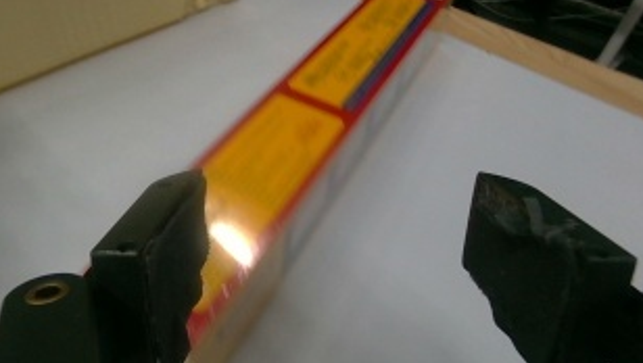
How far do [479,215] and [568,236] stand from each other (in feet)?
0.077

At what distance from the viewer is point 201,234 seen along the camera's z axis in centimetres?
9.3

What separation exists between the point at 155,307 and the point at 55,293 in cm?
1.5

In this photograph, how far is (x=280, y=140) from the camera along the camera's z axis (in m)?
0.220

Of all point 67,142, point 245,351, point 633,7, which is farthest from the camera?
point 633,7

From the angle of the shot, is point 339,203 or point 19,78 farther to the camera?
point 19,78

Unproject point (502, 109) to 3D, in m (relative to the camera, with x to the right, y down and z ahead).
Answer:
(0.133, -0.054, 0.347)

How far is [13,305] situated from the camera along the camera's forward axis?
0.061 m

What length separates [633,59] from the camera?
1.706m

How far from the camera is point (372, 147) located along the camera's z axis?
0.305 m

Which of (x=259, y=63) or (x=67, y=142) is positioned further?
(x=259, y=63)

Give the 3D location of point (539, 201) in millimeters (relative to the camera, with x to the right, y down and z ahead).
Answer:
(40, 4, 87)

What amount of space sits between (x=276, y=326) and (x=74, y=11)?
0.270 meters

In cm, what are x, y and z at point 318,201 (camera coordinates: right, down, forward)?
(-0.2, 1.0, 23.2)

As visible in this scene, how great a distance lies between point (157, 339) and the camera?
72 millimetres

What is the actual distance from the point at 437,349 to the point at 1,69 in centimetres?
32.8

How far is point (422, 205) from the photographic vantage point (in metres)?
0.273

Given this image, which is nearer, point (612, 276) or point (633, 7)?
point (612, 276)

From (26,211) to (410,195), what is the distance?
0.221 meters

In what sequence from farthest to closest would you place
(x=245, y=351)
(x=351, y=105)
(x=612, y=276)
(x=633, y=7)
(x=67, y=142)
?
(x=633, y=7), (x=67, y=142), (x=351, y=105), (x=245, y=351), (x=612, y=276)

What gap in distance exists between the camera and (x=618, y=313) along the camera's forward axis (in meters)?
0.071

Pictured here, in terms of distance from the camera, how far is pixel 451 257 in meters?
0.249

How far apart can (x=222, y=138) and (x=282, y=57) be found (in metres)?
0.177
